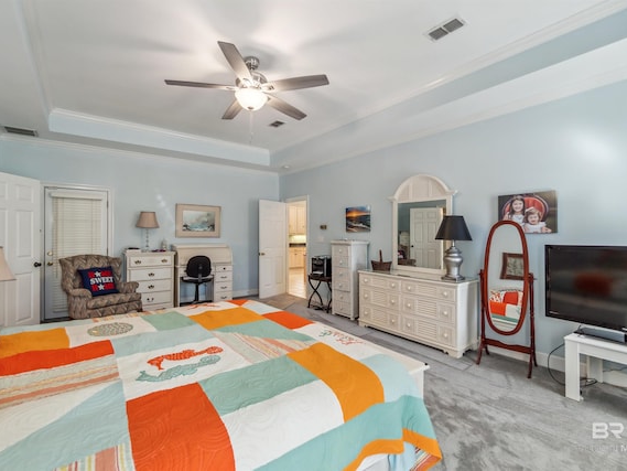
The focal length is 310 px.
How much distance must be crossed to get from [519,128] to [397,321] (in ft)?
8.13

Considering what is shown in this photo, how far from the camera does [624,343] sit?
232 centimetres

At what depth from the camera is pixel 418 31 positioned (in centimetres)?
239

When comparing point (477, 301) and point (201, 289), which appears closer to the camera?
point (477, 301)

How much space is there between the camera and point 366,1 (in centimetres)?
209

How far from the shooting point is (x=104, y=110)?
3888 mm

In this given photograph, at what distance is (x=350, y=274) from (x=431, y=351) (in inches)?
60.9

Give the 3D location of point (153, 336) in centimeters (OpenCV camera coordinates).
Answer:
(-93, 59, 179)

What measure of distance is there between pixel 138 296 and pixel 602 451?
15.4 ft

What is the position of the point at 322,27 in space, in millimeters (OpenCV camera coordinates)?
(66, -1572, 2331)

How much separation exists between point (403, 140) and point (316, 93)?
144 cm

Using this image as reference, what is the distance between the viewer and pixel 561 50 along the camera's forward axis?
2.32 metres

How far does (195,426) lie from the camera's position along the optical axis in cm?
100

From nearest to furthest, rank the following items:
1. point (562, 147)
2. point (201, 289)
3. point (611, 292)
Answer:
point (611, 292) < point (562, 147) < point (201, 289)

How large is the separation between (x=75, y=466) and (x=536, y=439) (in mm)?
2446

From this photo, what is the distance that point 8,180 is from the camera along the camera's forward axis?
11.7 feet

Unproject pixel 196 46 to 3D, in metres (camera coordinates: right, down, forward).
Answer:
(-0.97, -1.56, 2.55)

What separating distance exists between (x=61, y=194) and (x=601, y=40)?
6.15 meters

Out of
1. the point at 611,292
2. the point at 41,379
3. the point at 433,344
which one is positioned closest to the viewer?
the point at 41,379

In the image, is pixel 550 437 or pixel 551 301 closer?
pixel 550 437

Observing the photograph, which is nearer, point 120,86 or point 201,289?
point 120,86

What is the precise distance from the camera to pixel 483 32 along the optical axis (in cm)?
238

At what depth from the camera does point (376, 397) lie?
1.34 m
